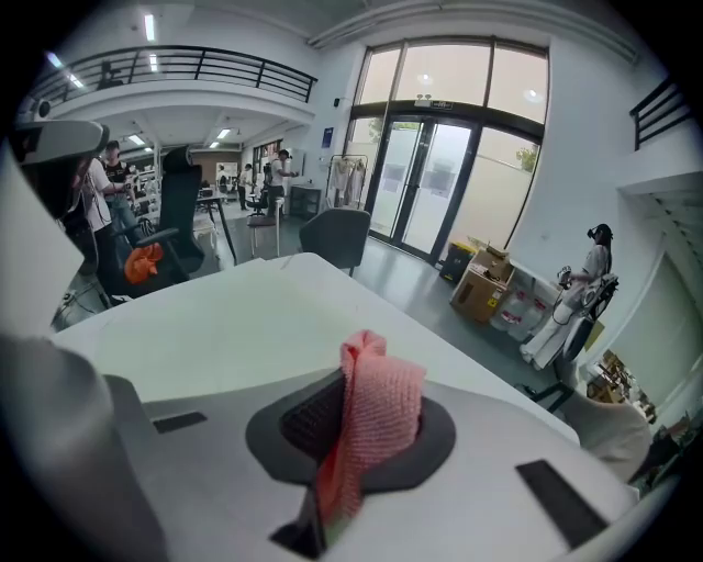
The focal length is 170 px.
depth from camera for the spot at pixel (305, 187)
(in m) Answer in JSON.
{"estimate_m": 3.54}
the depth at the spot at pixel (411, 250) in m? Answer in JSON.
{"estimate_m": 3.00}
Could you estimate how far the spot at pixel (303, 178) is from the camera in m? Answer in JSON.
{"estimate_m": 3.77}
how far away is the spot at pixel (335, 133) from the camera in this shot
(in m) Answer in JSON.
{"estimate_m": 2.75}
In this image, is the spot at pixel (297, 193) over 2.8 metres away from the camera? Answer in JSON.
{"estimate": true}
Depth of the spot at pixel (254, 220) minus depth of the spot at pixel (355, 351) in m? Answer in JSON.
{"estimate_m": 1.67}
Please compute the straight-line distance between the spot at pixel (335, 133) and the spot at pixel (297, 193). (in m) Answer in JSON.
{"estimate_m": 1.68}
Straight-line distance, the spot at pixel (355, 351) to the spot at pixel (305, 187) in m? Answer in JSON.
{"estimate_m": 4.38}
